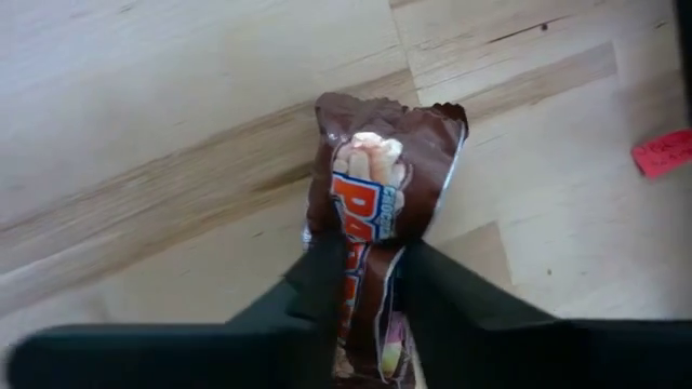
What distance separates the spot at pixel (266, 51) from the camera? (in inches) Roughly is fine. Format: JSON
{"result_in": 4}
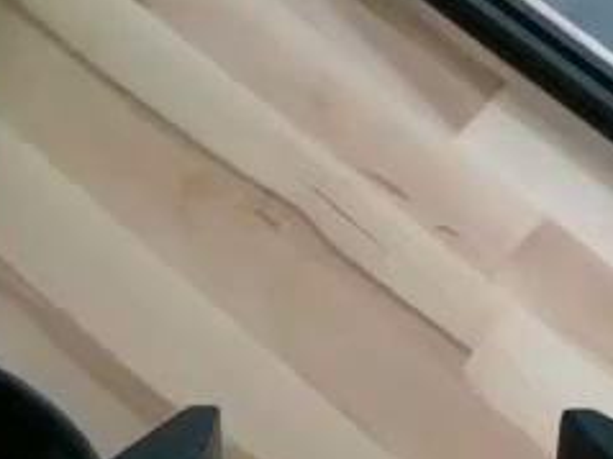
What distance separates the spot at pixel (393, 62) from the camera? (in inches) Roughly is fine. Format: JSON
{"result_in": 16}
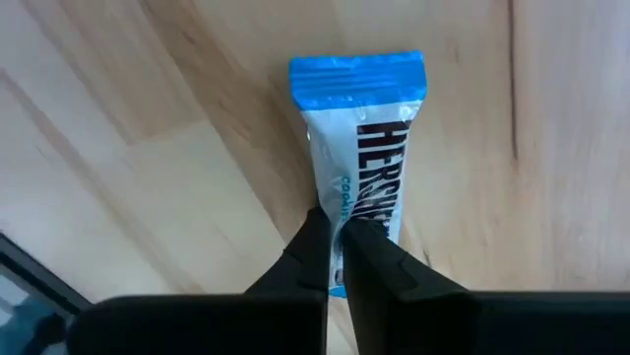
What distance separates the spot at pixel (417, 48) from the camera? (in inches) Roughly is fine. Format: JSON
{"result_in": 3}
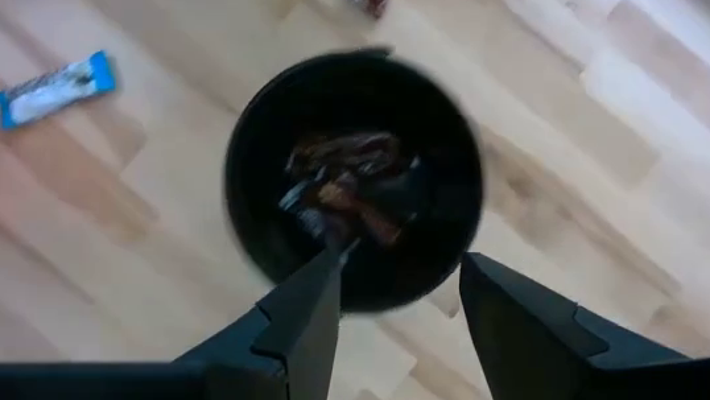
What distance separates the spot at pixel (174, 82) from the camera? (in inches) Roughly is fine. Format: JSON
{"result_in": 14}
